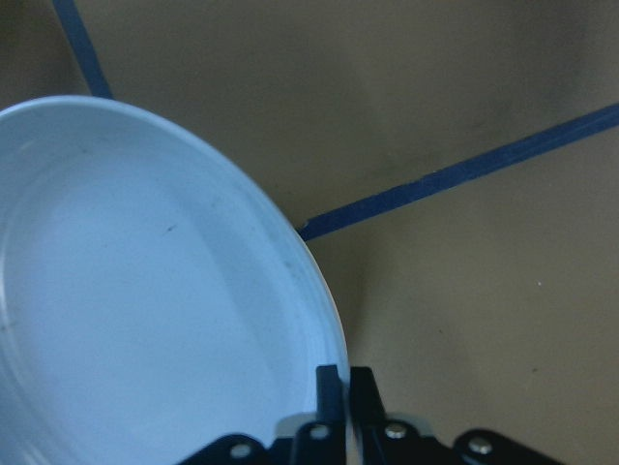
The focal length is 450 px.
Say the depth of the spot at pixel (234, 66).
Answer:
20.9 centimeters or so.
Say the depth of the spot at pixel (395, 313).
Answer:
22.6 centimeters or so.
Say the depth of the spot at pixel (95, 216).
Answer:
17.2 centimeters or so.
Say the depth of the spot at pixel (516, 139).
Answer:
20.8 centimeters or so.
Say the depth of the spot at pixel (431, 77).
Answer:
20.5 centimeters or so.
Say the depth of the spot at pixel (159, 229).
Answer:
16.9 centimeters or so.
